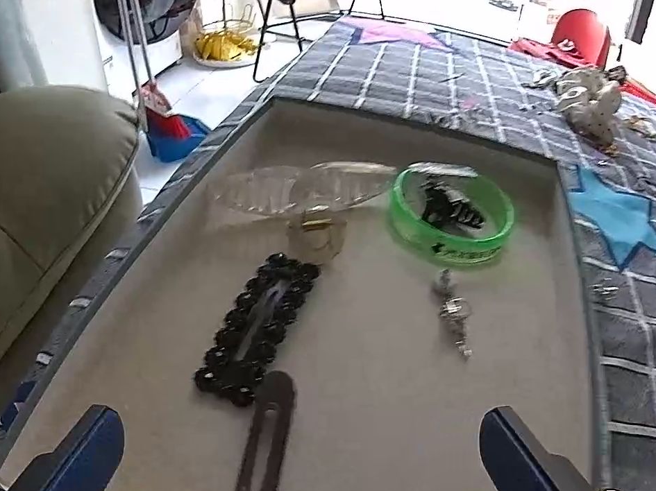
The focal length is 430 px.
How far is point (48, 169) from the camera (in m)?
0.414
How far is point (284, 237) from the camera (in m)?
0.232
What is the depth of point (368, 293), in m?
0.208
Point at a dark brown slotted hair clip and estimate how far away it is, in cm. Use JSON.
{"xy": [265, 446], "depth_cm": 15.9}
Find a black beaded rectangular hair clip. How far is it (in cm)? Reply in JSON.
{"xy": [258, 332], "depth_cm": 18.6}
